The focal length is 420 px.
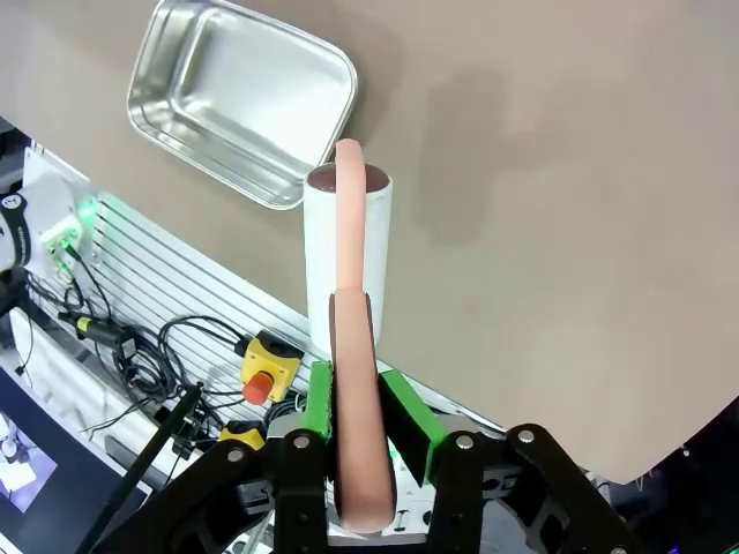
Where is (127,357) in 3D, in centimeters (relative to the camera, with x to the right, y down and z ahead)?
(-46.2, 14.0, 69.8)

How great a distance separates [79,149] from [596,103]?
51.9 cm

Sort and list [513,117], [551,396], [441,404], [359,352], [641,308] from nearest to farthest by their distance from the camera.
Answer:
[359,352], [513,117], [641,308], [551,396], [441,404]

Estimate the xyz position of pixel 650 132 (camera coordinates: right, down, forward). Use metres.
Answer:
(0.215, -0.116, 0.256)

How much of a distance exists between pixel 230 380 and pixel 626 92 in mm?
707

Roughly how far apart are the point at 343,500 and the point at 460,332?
0.943ft

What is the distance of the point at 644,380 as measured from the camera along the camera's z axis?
355 millimetres

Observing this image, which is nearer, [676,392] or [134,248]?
[676,392]

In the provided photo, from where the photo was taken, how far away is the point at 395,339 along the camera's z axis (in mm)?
398

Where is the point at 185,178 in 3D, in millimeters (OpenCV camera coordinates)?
(-179, -102, 370)

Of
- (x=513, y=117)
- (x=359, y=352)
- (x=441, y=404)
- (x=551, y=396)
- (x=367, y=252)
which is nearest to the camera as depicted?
(x=359, y=352)

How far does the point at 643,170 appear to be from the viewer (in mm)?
271

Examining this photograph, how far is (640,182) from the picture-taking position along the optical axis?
0.277 m

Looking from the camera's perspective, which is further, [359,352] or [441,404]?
[441,404]

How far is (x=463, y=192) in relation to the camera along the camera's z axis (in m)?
0.318

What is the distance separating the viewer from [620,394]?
0.369 m

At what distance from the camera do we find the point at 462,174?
312mm

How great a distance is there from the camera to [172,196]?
0.383m

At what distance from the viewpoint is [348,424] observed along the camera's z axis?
4.87 inches

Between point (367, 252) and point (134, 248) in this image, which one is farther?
point (134, 248)

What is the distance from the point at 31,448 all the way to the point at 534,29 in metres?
1.081

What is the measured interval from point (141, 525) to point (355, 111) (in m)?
0.304

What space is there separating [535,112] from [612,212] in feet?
0.335
